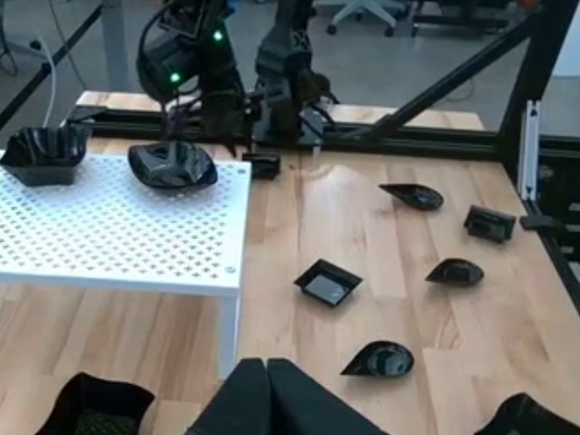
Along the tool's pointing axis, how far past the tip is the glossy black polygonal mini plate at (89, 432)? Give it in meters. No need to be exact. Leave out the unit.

0.35

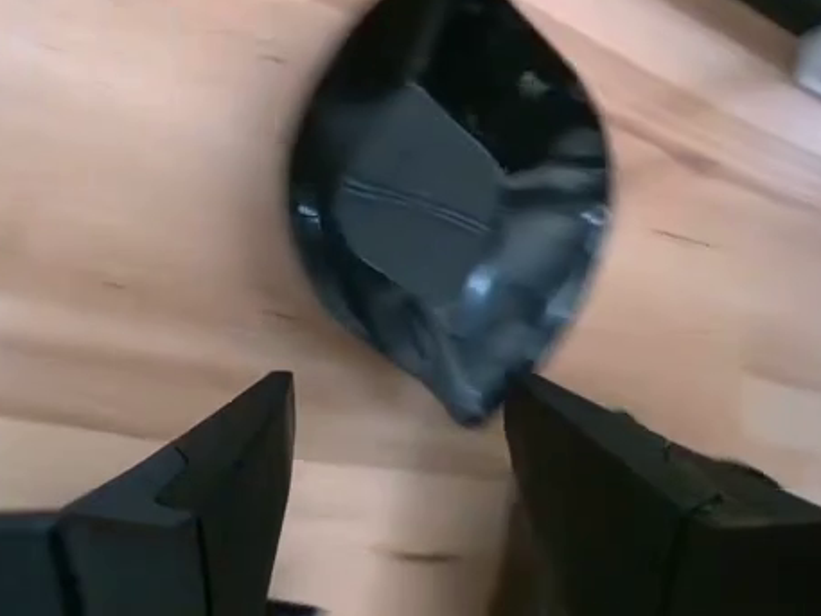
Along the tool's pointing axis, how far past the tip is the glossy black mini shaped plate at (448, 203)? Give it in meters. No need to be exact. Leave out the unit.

0.05

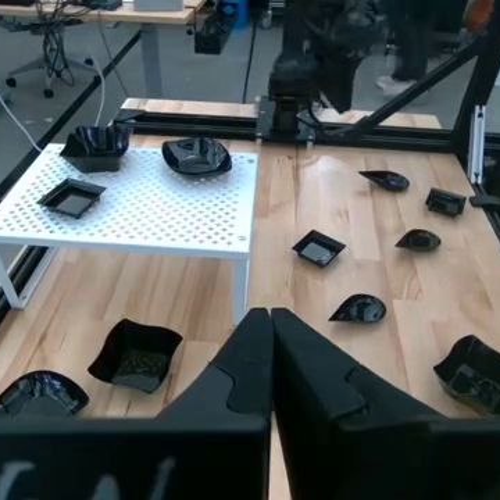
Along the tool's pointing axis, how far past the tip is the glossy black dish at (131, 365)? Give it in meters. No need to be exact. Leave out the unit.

0.35

